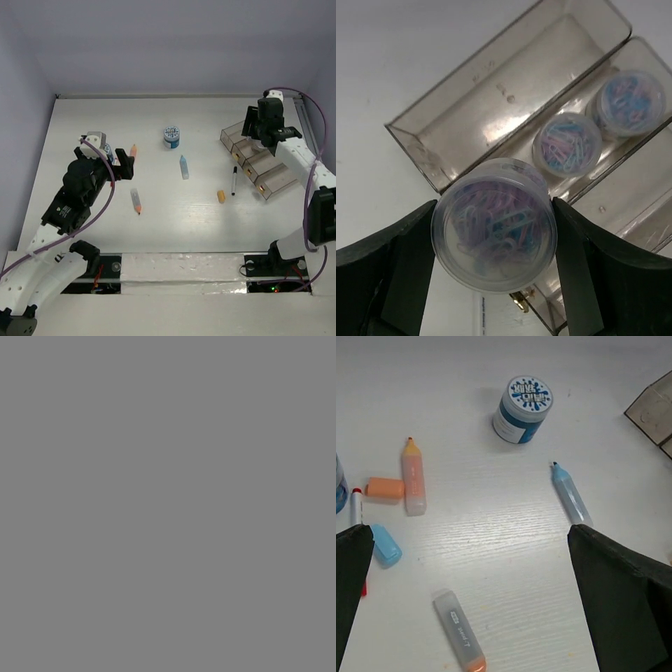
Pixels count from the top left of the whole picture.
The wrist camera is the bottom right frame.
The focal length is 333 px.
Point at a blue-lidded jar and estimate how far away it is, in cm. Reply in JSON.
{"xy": [522, 409], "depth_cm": 41.2}
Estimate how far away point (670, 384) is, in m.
0.612
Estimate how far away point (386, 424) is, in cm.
43.3
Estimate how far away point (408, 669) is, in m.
0.323
